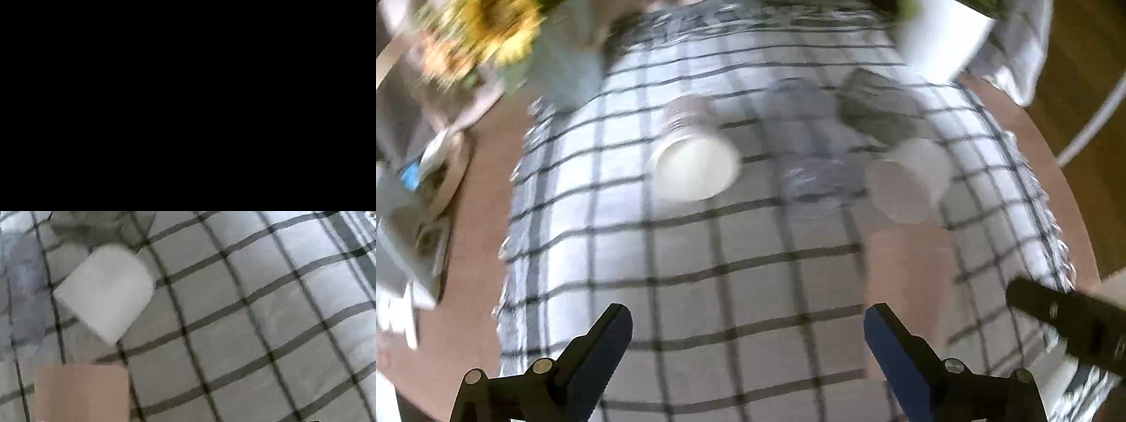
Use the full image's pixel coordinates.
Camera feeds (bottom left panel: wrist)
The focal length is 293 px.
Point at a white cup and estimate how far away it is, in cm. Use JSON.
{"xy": [105, 295], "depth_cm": 20.9}
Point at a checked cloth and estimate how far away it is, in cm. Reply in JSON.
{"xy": [244, 346], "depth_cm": 23.6}
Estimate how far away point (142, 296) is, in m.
0.227
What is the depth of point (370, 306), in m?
0.223
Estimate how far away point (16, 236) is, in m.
0.253
